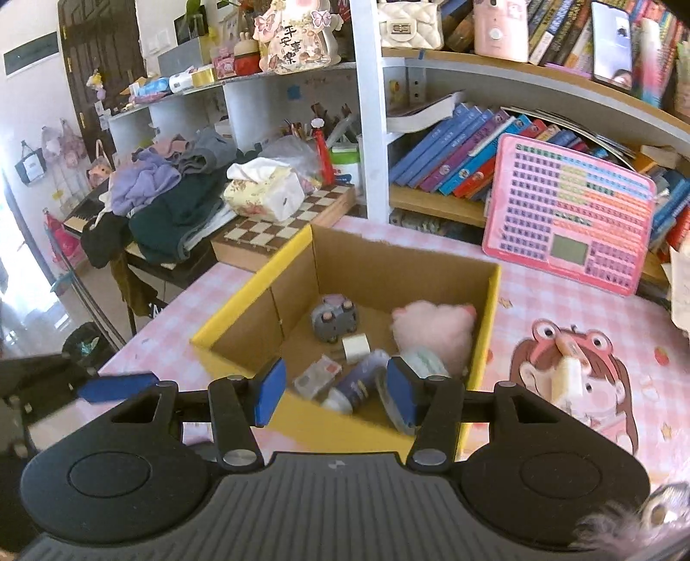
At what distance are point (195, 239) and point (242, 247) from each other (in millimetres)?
130

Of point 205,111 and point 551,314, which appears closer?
point 551,314

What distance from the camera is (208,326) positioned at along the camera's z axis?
0.927 ft

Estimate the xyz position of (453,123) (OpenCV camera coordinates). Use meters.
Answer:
(0.221, -0.304, 0.517)

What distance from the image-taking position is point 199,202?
1.946 feet

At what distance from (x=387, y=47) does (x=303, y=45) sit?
15.3cm

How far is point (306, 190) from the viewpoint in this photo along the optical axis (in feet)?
2.048

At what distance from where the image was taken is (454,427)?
0.067 metres

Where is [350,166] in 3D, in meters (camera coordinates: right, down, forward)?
(0.034, -0.260, 0.663)

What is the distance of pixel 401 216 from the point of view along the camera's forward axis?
0.680 m

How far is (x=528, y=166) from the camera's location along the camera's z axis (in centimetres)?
44.0

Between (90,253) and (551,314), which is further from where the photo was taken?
(90,253)

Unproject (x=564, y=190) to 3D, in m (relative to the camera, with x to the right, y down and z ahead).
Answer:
(0.383, -0.161, 0.419)

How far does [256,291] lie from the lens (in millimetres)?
334

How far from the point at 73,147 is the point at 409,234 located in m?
2.459

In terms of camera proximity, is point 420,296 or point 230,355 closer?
point 230,355

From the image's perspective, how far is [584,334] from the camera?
1.190 ft

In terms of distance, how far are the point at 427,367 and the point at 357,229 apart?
391mm

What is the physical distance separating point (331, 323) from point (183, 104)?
1.033 meters

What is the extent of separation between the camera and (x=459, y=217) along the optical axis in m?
0.558

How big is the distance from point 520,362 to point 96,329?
1447 mm

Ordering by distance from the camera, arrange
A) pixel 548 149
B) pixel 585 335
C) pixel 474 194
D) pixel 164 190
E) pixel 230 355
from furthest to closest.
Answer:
pixel 164 190, pixel 474 194, pixel 548 149, pixel 585 335, pixel 230 355

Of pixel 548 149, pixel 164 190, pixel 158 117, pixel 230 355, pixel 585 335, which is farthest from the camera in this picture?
pixel 158 117
